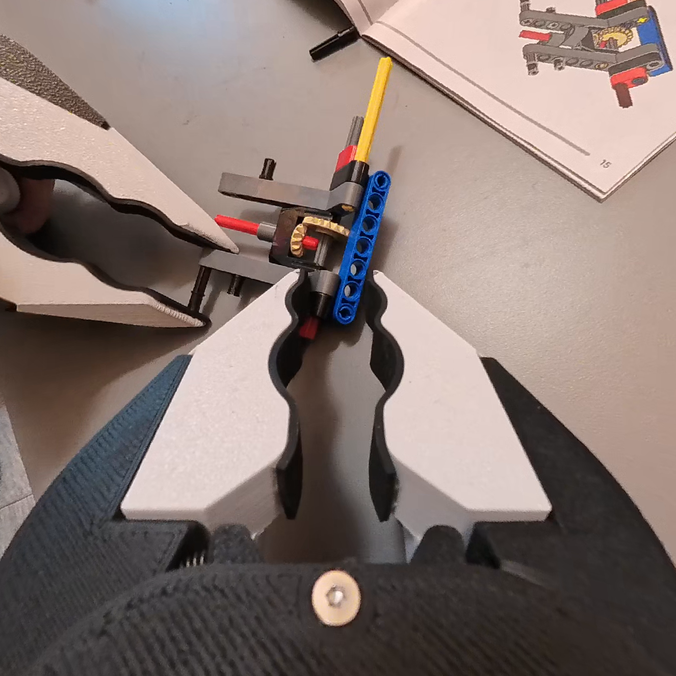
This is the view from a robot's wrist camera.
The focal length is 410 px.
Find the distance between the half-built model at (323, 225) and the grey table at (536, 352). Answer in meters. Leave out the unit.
0.084
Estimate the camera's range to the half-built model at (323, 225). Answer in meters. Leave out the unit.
0.146
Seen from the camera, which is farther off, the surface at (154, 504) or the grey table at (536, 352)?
grey table at (536, 352)
